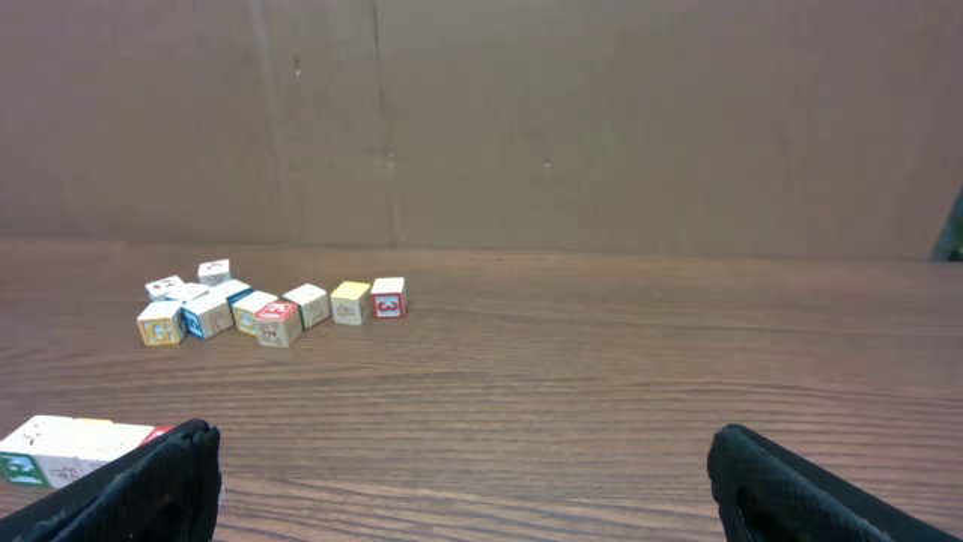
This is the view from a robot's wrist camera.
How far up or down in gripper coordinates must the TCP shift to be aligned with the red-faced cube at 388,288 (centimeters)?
down by 14 centimeters

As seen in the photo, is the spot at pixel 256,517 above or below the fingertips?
below

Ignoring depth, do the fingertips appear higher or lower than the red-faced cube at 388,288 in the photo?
lower

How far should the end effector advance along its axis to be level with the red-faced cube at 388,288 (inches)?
about 14 inches

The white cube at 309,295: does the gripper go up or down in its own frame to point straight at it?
down

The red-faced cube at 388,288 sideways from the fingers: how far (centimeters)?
left by 9 centimeters

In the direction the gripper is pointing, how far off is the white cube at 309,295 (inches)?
about 14 inches

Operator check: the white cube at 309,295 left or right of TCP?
left

